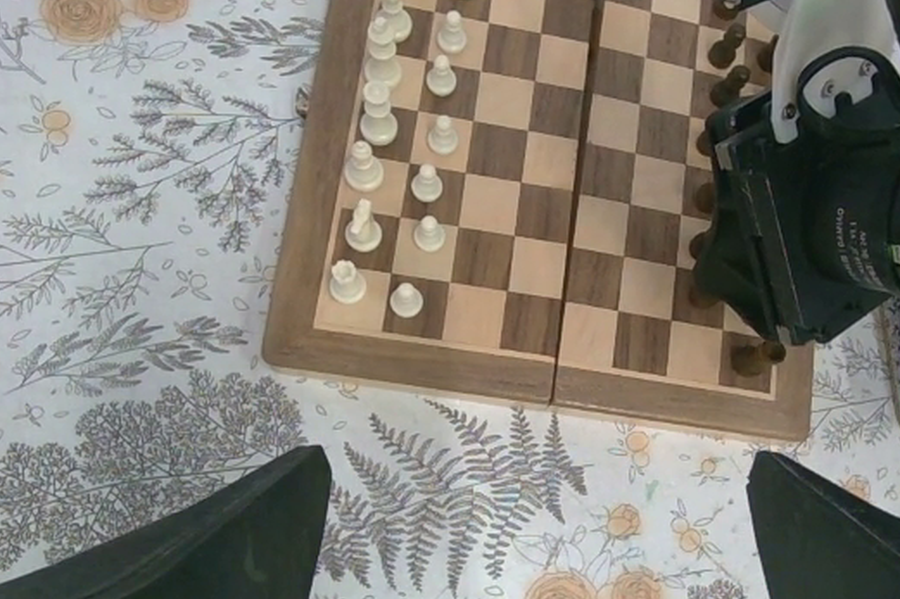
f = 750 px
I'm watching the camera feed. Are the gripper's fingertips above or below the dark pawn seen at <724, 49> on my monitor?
below

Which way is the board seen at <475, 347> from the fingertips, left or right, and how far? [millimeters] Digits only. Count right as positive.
-37

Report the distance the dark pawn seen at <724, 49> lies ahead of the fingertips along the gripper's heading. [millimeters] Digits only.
334

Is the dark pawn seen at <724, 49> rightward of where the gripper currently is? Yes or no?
yes

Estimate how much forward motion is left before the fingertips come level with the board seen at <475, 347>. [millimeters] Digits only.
169

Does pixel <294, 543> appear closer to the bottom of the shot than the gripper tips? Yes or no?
yes

